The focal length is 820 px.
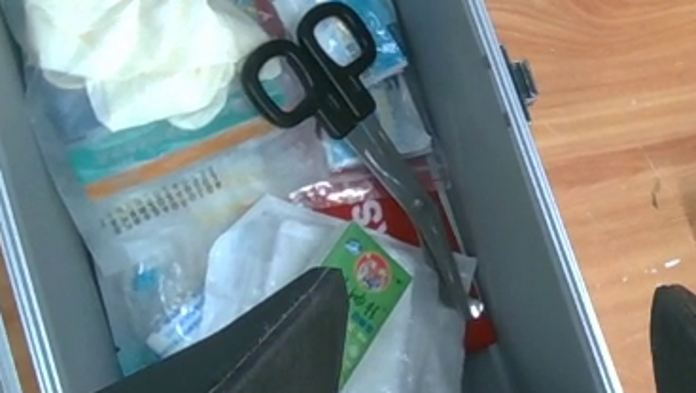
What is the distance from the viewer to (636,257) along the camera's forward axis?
380mm

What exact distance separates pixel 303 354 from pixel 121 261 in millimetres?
216

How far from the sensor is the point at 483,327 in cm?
35.7

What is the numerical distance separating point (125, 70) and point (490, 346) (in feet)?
0.615

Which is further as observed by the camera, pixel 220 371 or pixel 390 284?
pixel 390 284

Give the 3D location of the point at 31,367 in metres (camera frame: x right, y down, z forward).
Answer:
(-0.084, 0.046, 0.240)

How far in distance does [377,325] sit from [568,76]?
171 millimetres

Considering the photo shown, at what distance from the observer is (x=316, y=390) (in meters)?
0.132

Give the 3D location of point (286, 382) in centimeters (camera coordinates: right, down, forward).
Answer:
(-0.8, 2.5, 11.3)

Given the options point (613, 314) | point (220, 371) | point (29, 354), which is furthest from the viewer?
point (613, 314)

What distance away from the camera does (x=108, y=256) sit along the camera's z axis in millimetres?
323

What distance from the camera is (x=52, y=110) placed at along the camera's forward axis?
315mm

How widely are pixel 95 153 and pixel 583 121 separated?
0.723 feet

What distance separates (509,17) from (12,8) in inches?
8.51

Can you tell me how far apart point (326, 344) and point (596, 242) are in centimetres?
27.2

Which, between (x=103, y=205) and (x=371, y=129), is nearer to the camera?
(x=103, y=205)

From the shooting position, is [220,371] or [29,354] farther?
[29,354]

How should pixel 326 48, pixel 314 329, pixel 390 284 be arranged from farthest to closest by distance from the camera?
pixel 326 48 → pixel 390 284 → pixel 314 329

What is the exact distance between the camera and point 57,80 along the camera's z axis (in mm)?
315

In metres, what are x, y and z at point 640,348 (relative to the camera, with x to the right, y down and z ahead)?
(0.139, 0.073, 0.372)

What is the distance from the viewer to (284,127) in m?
0.327

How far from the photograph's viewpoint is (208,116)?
321 mm

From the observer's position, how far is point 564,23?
40.2 centimetres
